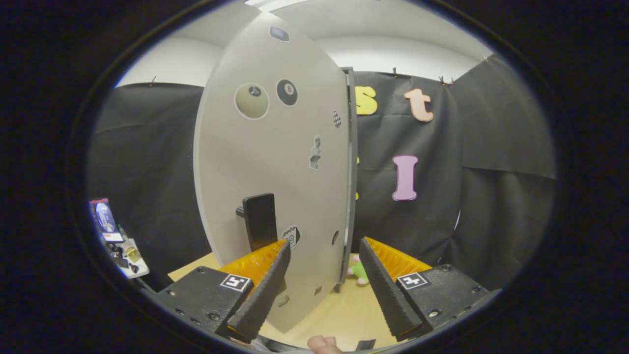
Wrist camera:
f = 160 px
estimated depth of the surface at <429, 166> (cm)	82.7
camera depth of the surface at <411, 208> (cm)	89.7
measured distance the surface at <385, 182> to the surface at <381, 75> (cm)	85.6
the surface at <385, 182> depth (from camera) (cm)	92.5
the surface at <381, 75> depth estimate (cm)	80.7
